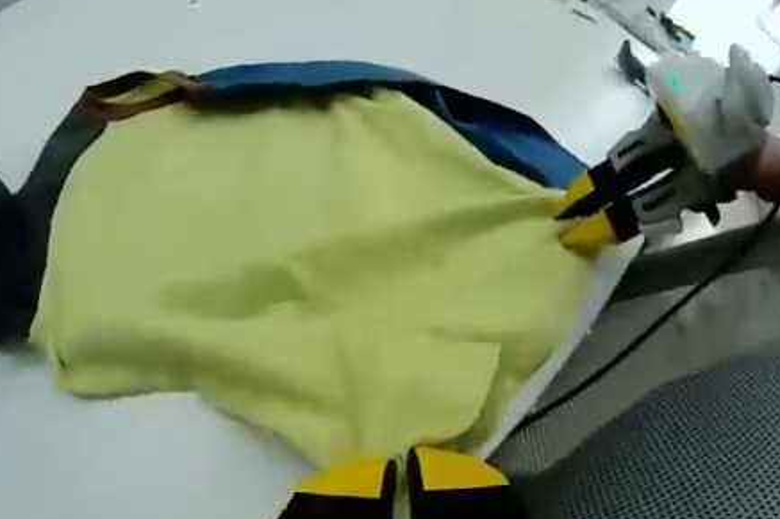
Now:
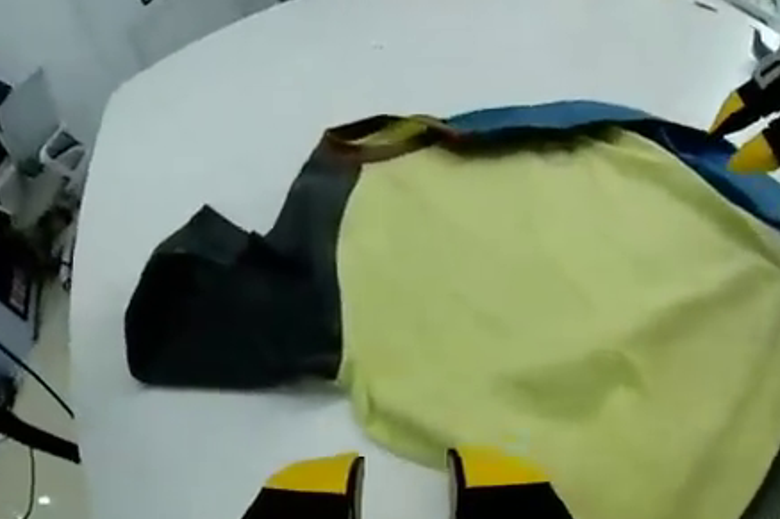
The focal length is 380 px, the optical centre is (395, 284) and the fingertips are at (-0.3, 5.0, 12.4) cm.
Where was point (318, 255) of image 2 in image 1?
[41, 215]
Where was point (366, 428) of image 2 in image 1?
[61, 381]
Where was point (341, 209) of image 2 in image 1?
[68, 170]
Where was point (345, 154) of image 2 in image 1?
[99, 112]
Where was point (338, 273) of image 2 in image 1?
[49, 237]
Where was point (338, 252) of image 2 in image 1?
[54, 215]
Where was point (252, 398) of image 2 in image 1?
out of view
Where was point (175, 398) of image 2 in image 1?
out of view
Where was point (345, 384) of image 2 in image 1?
[37, 341]
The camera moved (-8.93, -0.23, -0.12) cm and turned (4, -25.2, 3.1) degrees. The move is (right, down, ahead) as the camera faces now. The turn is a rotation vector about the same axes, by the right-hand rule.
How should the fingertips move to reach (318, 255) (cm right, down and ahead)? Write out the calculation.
Same point in image 1: (41, 215)
Lens distortion: too large to triangulate
Depth by eye: about 24.6 cm
Right of the camera = (x - centre x) * depth / focal length = (318 - 395) * 24.6 / 380 = -5.0 cm
Down from the camera = (y - centre y) * depth / focal length = (255 - 284) * 24.6 / 380 = -1.9 cm
Offset = (right, down, depth) - fingertips = (-5.0, -1.9, 24.6) - (-0.3, 5.0, 12.4) = (-4.7, -6.9, 12.2) cm
Between the fingers? no
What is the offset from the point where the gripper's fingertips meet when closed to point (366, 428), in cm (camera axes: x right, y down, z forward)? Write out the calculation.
Same point in image 1: (61, 381)
Lens distortion: too large to triangulate
Depth by eye: about 19.3 cm
Right of the camera: about -1.5 cm
Down from the camera: about 7.8 cm
Offset = (right, down, depth) - fingertips = (-1.5, 7.8, 19.3) - (-0.3, 5.0, 12.4) = (-1.2, 2.8, 6.9) cm
Between the fingers? no
